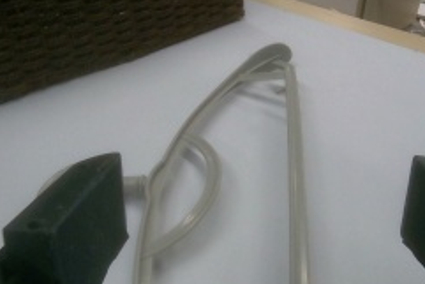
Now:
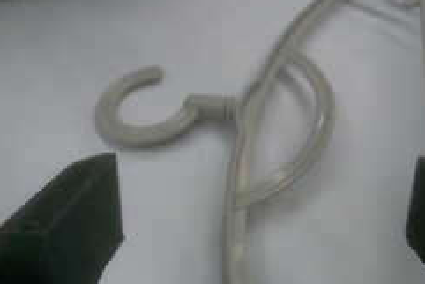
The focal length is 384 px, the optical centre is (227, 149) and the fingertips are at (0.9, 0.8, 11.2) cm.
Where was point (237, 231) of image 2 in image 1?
[145, 274]
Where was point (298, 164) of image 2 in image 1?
[201, 208]
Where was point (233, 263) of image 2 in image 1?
out of view
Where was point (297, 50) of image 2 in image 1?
[196, 135]
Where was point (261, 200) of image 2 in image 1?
[168, 246]
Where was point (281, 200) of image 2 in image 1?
[185, 248]
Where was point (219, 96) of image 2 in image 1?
[133, 176]
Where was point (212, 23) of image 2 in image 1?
[131, 122]
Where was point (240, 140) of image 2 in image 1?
[149, 205]
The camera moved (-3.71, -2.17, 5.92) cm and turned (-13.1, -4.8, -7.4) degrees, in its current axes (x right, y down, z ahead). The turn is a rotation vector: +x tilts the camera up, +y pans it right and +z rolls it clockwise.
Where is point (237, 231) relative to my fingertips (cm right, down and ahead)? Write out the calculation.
In image 1: (145, 274)
Lens distortion: small
With the camera's turn undone = (145, 274) rotated by (13.1, 4.8, 7.4) degrees = (172, 172)
Shift in x = 172 − 237 = -65 px
Pixels from centre = 172 − 227 = -55 px
Depth = (focal length × move right − pixels from centre × move ahead) ÷ shift = (384 × (-3.71) − (-55) × 5.92) ÷ (-65) = (-1424.64 − (-325.6)) ÷ (-65) = -1099.04 ÷ (-65) = 16.9 cm
Right of the camera = (x − centre x) × depth ÷ focal length = (237 − 227) × 16.9 ÷ 384 = 0.4 cm
Down from the camera = (y − centre y) × depth ÷ focal length = (231 − 149) × 16.9 ÷ 384 = 3.6 cm
Offset = (right, down, depth) − fingertips = (0.4, 3.6, 16.9) − (0.9, 0.8, 11.2) = (-0.5, 2.8, 5.7) cm
Would closing now pinch that exact spot? no
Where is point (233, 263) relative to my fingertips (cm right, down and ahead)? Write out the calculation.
In image 1: out of view, so can't triangulate
Estimated depth ≈ 16.2 cm
Right of the camera = (x − centre x) × depth ÷ focal length = (233 − 227) × 16.2 ÷ 384 = 0.3 cm
Down from the camera = (y − centre y) × depth ÷ focal length = (263 − 149) × 16.2 ÷ 384 = 4.8 cm
Offset = (right, down, depth) − fingertips = (0.3, 4.8, 16.2) − (0.9, 0.8, 11.2) = (-0.6, 4.0, 5.0) cm
Would closing now pinch that exact spot? no
